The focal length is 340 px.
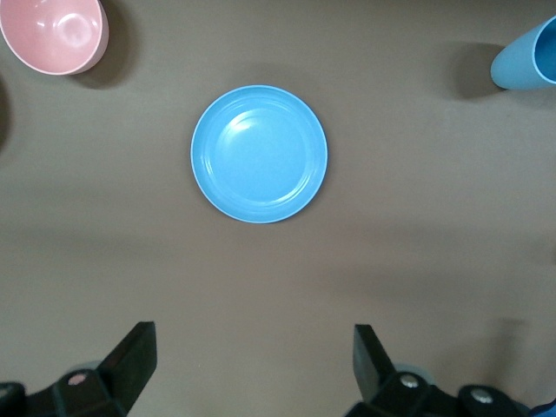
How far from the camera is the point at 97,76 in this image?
500 mm

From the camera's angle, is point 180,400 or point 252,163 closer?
point 252,163

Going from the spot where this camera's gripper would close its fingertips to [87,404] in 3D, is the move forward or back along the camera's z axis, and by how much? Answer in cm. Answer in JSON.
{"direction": "back", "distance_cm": 6.9}

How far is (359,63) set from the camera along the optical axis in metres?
0.484

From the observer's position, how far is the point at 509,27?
469 millimetres

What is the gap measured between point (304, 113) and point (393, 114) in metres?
0.132

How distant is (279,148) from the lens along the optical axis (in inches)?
19.92

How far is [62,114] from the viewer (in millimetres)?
512

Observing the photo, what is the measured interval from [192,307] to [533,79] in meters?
0.580

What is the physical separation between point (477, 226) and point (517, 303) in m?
0.151

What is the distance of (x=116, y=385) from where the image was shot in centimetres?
11.4

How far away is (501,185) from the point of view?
1.669 feet

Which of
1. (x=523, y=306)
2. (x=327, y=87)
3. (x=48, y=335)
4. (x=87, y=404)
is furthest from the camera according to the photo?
(x=48, y=335)

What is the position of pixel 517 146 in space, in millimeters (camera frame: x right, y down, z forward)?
(354, -95, 498)

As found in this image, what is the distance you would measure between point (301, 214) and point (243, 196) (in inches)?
3.67

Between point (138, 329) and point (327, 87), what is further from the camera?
point (327, 87)

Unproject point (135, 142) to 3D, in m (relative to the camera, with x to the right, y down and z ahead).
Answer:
(-0.224, -0.105, 0.517)

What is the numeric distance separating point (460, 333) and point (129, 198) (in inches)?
23.08

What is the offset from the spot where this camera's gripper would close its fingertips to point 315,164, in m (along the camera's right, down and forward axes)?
(0.064, -0.127, 0.337)

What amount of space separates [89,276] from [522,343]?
28.86 inches

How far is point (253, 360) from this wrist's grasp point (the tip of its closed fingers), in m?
0.462

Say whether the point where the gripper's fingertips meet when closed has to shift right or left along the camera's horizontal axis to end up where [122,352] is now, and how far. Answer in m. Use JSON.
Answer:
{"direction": "left", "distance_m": 0.047}

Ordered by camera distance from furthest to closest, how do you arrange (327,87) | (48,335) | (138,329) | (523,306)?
(48,335), (523,306), (327,87), (138,329)

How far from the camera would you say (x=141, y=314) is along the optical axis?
0.570 m

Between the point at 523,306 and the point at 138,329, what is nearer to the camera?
the point at 138,329

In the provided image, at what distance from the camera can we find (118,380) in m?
0.115

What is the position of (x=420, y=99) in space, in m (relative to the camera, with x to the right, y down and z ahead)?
(0.205, -0.162, 0.490)
